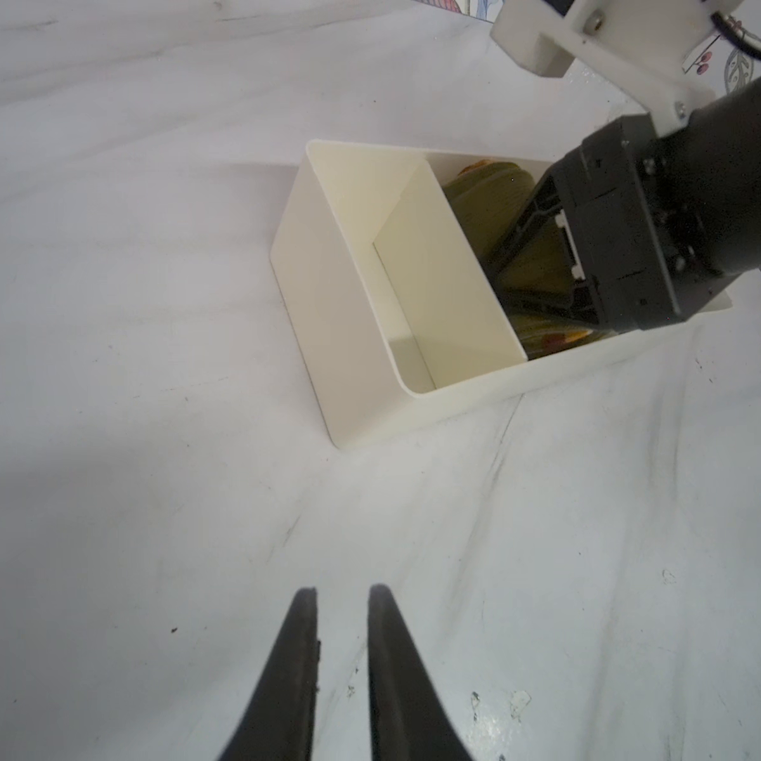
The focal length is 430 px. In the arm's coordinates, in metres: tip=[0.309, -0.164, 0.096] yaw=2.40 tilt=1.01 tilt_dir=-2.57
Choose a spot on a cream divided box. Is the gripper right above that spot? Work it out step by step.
Cream divided box: at (335, 296)
Spot straight below the gripper: (255, 616)
Gap right in the image ≈ 0.013 m
Gap up in the image ≈ 0.114 m
Image right, in the arm's axes = (cos(yaw), sin(yaw)) = (cos(2.40), sin(2.40)) = (-0.737, 0.675)
Image up, in the arm's axes = (-sin(yaw), cos(yaw)) = (-0.675, -0.737)
Move = gap right × image right + gap up × image up = 0.013 × (-0.737, 0.675) + 0.114 × (-0.675, -0.737) = (-0.087, -0.075) m
Target = tip + move = (0.309, -0.164) + (-0.087, -0.075) = (0.222, -0.239) m
Distance to move = √((-0.087)² + (-0.075)²) = 0.115 m
Lined up (within 0.02 m)? 0.115 ≥ 0.02, so no
